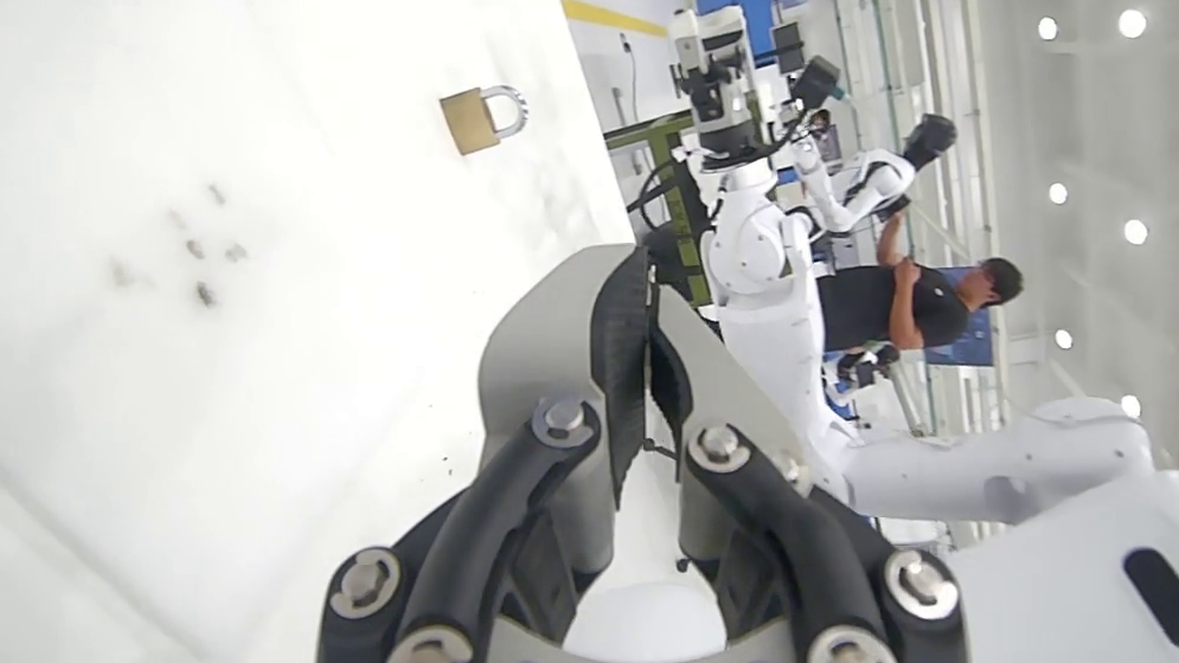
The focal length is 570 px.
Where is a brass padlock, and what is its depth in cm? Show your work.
Position in the image: (471, 122)
Edges: (478, 89), (497, 145)
Span in the image = √((497 − 478)² + (145 − 89)²) = 59 px
True span ≈ 4.3 cm
Distance from the camera = focal length × true span / span in the image = 570 × 4.3 / 59 = 41.5 cm
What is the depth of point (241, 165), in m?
0.253
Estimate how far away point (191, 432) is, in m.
0.212
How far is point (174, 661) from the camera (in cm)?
18.9
